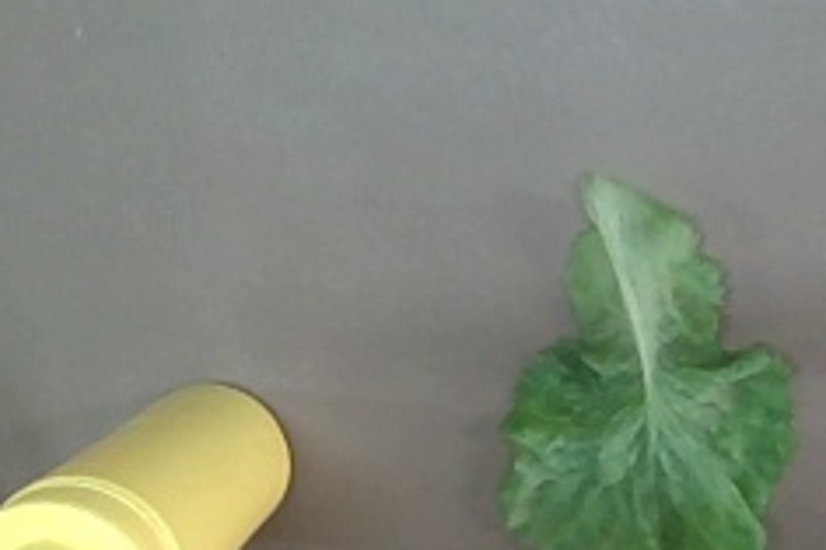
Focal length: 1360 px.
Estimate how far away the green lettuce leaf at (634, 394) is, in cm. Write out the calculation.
True size ≈ 11.0 cm
Edge pixels: (535, 360), (793, 449)
Apparent size = √((793 - 535)² + (449 - 360)²) = 273 px
Depth = focal length × true size / apparent size = 1360 × 11.0 / 273 = 54.8 cm
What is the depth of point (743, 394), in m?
0.536
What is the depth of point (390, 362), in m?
0.548
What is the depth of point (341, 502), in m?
0.565
